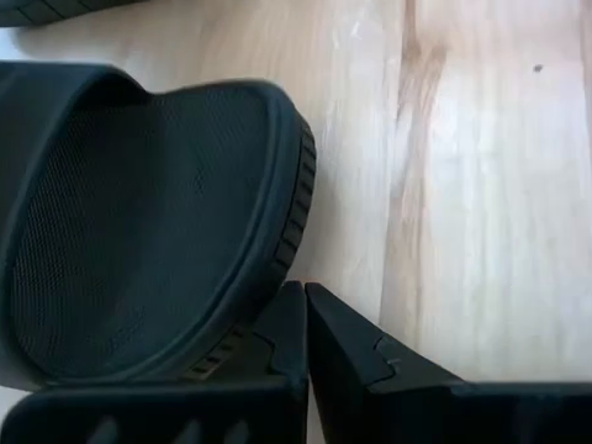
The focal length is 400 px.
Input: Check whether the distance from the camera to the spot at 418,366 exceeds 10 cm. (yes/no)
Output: no
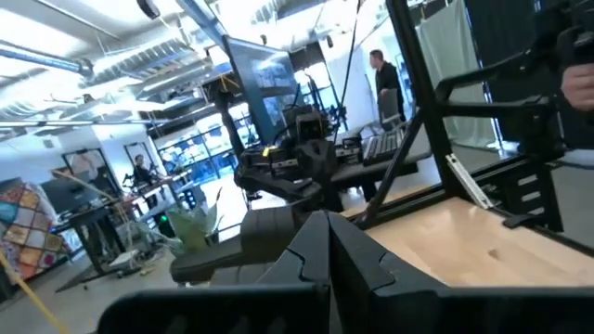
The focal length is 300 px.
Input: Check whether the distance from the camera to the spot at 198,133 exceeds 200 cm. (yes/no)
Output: yes
